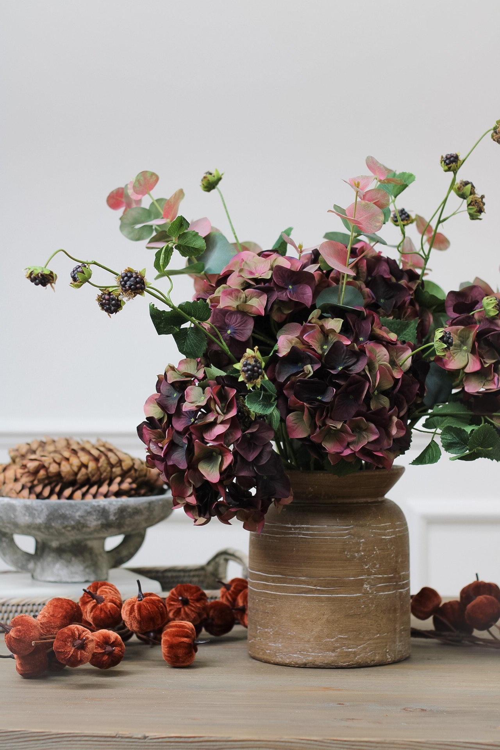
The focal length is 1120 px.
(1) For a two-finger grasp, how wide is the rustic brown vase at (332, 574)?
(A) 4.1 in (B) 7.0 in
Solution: B
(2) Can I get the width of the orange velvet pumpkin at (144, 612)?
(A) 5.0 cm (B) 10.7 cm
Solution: A
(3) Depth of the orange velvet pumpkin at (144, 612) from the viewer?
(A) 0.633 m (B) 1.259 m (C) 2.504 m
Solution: B
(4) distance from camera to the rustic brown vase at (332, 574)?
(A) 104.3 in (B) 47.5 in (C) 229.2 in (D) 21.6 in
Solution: B
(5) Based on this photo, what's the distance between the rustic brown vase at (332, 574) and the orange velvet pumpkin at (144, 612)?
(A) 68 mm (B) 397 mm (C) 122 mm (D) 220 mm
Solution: D
